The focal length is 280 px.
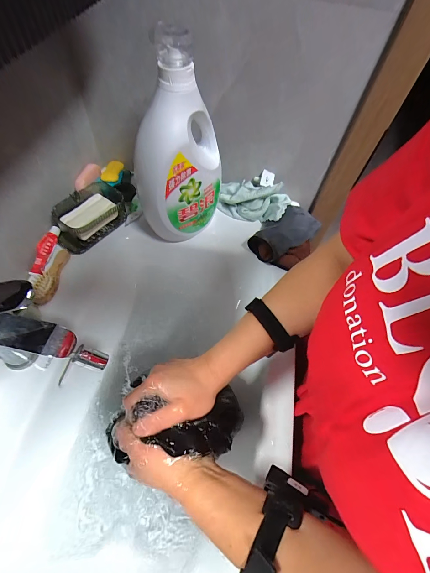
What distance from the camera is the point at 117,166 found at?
66.8 centimetres

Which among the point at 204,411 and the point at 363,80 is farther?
the point at 363,80

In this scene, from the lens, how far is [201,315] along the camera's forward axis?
61.6 cm

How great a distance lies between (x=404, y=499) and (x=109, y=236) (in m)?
0.594

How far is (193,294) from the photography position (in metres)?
0.622

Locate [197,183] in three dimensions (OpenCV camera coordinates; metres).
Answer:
(-0.031, -0.187, 0.500)

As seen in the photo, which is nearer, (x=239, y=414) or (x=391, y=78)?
(x=239, y=414)

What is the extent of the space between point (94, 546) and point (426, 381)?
1.638ft

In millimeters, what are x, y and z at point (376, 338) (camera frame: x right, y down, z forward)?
(114, 37, 194)

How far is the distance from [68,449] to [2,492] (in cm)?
9.6

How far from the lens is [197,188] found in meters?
0.508

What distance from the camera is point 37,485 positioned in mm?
436

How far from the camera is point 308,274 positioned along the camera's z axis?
1.101ft

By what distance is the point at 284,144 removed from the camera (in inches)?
23.26

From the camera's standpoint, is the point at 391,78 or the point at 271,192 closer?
the point at 391,78

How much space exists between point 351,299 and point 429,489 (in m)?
0.123

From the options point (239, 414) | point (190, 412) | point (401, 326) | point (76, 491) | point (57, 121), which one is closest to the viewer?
point (401, 326)

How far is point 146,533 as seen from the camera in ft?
1.383

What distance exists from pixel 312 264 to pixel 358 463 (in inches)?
8.35

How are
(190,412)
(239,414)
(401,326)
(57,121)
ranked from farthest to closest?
(57,121) → (239,414) → (190,412) → (401,326)

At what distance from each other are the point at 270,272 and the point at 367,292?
1.256ft

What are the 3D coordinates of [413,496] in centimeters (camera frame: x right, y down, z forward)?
(10.2, 10.8, 14.2)

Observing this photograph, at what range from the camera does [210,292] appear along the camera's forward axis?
0.622 m
